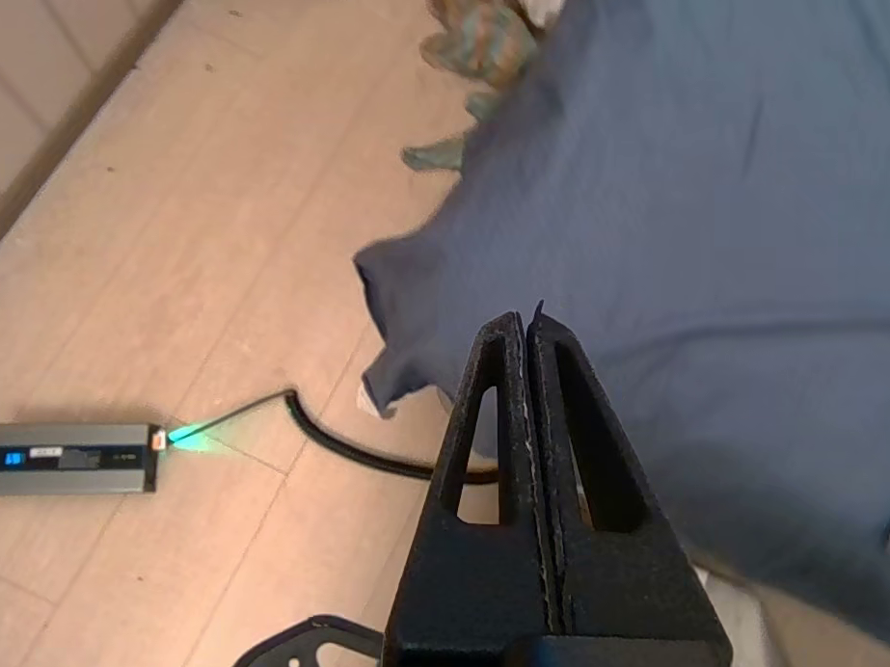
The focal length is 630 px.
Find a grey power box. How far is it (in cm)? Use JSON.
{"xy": [49, 459], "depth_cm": 102.3}
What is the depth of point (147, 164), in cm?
124.3
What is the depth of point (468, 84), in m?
1.35
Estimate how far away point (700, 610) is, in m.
0.07
